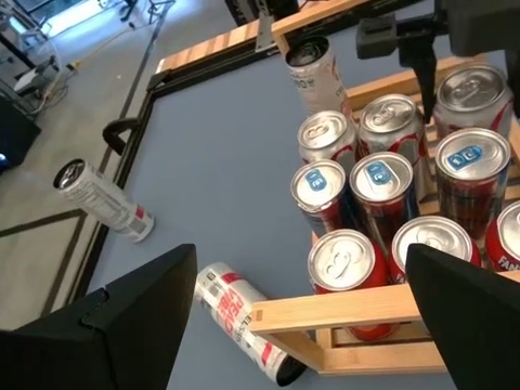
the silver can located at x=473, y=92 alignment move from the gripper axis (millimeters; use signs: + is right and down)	175, -38
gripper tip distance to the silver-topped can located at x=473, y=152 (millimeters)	231
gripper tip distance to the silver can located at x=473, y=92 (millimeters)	294
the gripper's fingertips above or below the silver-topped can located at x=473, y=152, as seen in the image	below
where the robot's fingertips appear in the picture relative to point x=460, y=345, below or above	above
